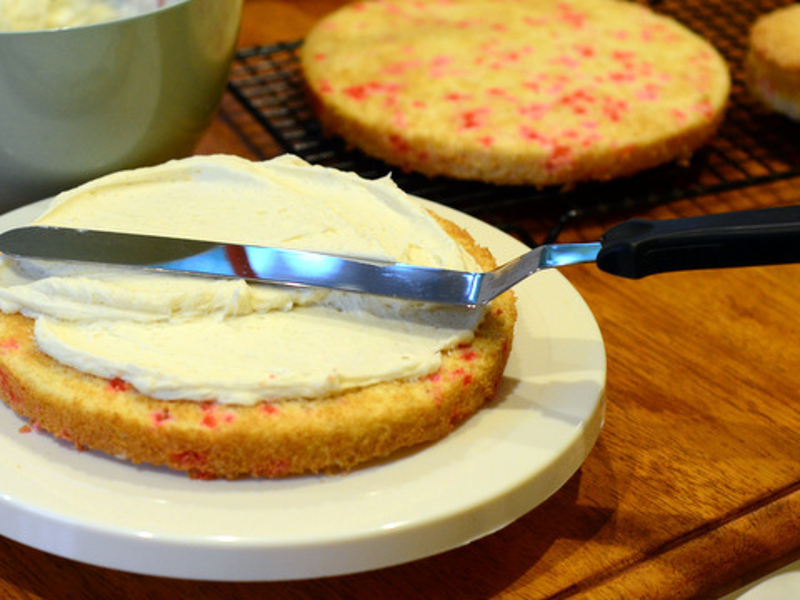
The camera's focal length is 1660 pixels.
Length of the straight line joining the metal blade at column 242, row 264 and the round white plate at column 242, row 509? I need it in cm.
10.6 centimeters.
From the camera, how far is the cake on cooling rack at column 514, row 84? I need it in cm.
91.7 centimeters.
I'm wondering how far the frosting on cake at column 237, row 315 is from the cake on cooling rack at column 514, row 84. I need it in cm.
34.7 centimeters.
